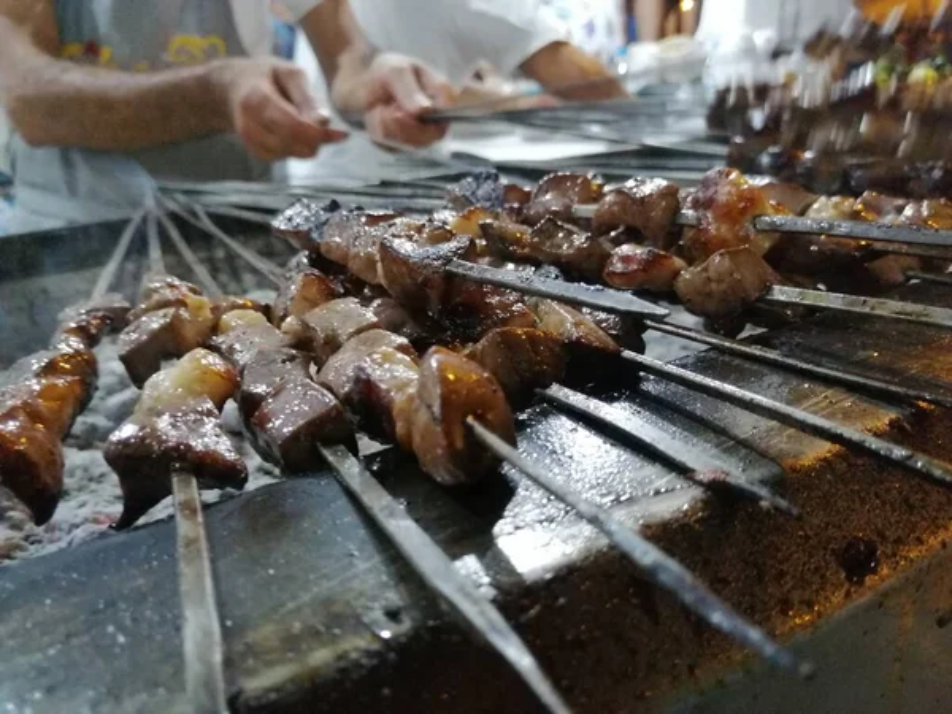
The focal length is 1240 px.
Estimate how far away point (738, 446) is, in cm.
58.6
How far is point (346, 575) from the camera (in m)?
0.515
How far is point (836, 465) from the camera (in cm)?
57.5
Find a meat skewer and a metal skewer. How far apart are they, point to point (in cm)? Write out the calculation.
Meat skewer: pixel (649, 562), depth: about 45.5 cm
Metal skewer: pixel (643, 556), depth: about 45.9 cm
Offset in the image plane: about 0.3 cm
Depth offset = 45.9 - 45.5 = 0.4 cm
Distance = sqrt(offset in the image plane^2 + depth offset^2) = sqrt(0.3^2 + 0.4^2) = 0.5 cm
